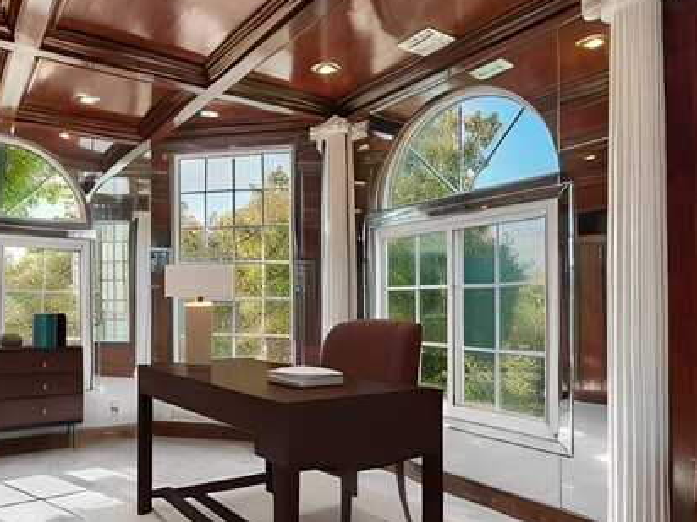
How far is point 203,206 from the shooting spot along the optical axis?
4.85 meters

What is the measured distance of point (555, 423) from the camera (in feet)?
10.4

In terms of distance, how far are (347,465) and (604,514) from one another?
5.27 ft

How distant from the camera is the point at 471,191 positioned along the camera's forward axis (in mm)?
3746

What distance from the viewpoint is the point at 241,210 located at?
486 cm

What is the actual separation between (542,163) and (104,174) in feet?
11.6

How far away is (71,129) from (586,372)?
419cm

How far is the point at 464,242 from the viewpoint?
3.84 metres

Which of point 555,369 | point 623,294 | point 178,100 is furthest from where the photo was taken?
point 178,100

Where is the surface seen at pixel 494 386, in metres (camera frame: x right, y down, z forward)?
(0.89, 0.78, 3.61)

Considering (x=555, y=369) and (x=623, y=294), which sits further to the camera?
(x=555, y=369)

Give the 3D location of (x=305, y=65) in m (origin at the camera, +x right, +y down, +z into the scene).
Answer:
(-0.30, -1.31, 3.87)

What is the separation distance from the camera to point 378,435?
2.01 metres

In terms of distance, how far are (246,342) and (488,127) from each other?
2560 mm

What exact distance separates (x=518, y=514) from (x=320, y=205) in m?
2.65

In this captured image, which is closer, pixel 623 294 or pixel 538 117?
pixel 623 294

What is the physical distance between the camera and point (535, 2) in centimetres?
319

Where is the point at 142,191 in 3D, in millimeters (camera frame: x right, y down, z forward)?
(-1796, -605, 4777)

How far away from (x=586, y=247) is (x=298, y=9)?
192 cm

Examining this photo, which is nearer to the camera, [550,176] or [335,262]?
[550,176]

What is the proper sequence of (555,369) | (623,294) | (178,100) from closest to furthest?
(623,294)
(555,369)
(178,100)

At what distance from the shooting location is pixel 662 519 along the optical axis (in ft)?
8.41

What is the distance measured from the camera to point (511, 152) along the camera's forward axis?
11.8 feet
